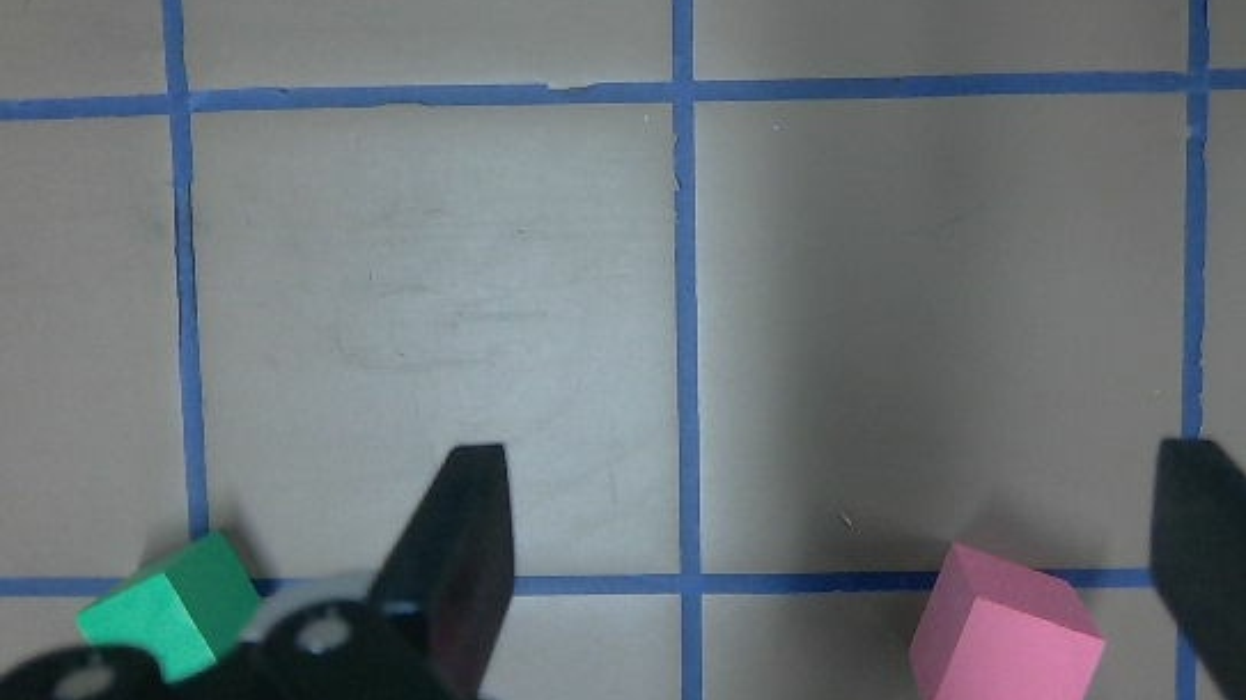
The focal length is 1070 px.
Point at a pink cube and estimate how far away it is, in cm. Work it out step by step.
Pixel: (1006, 643)
Opposite edges: (921, 624), (1088, 683)
Apparent span = √((1088 − 921)² + (683 − 624)²) = 177 px
True span ≈ 7.7 cm
Distance from the camera = focal length × true span / apparent span = 1070 × 7.7 / 177 = 46.5 cm
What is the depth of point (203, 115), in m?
0.506
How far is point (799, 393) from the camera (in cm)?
51.3
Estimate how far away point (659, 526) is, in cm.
52.0
